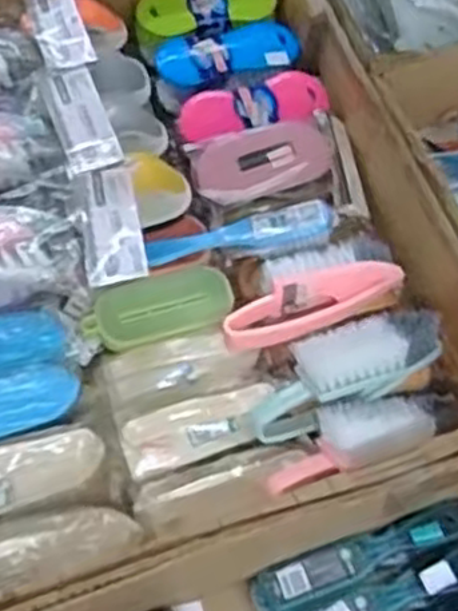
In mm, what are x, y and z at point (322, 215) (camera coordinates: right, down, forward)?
(84, -80, 766)

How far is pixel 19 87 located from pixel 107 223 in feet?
0.580

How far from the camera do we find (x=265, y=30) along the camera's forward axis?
2.870ft

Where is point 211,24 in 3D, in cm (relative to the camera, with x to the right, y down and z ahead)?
(-1.8, -29.2, 87.2)

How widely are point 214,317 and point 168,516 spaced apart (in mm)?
180

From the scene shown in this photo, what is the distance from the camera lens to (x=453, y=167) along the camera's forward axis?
839mm

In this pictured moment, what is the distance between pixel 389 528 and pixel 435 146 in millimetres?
385

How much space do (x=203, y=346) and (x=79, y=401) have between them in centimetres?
11.6

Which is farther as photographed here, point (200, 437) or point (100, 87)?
point (100, 87)

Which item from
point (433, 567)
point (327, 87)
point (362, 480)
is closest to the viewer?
point (362, 480)

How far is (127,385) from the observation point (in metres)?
0.735

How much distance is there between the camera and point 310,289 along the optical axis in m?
0.742

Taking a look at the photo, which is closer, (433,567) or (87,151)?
(433,567)

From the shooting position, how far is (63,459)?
2.283 ft

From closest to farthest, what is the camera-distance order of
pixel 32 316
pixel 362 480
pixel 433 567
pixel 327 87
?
pixel 362 480, pixel 433 567, pixel 32 316, pixel 327 87

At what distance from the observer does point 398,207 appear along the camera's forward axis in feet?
2.535

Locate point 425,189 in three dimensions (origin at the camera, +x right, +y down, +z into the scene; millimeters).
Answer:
(172, -102, 751)

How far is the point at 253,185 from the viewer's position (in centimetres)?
76.7

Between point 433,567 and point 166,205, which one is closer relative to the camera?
point 433,567

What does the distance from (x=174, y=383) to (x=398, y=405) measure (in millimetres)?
188

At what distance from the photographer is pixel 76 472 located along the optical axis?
69.8 cm

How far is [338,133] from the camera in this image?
830 millimetres

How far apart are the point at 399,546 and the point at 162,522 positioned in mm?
184
